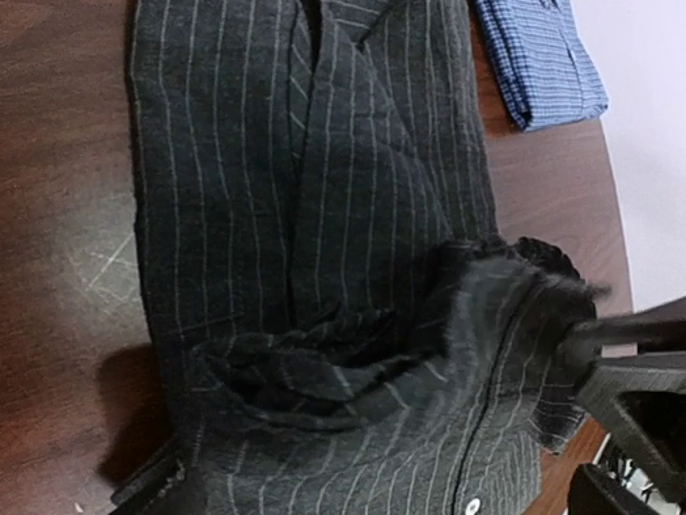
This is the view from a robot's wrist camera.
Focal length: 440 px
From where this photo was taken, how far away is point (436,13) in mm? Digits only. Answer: 251
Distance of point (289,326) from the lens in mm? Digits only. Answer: 182
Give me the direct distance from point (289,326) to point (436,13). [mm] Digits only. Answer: 215
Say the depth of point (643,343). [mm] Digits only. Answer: 139
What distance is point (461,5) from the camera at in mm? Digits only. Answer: 267
